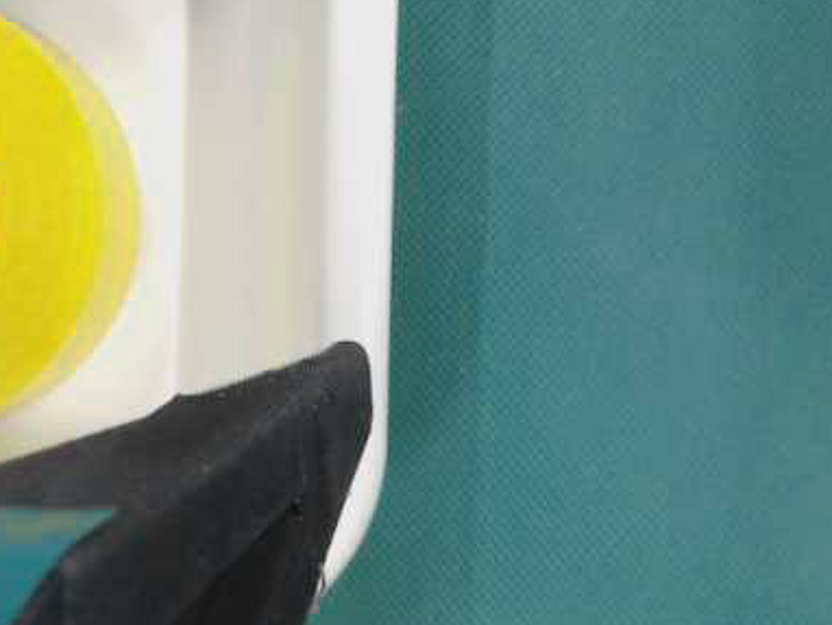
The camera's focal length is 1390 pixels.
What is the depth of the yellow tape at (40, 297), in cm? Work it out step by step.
Physical size ≈ 6.0 cm
Edge pixels: (20, 29), (20, 401)
Size in the image = 401 − 29 = 372 px
Depth = focal length × physical size ÷ size in the image = 1390 × 6.0 ÷ 372 = 22.4 cm
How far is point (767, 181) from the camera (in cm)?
24.3
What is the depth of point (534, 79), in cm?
24.2
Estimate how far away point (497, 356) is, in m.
0.242
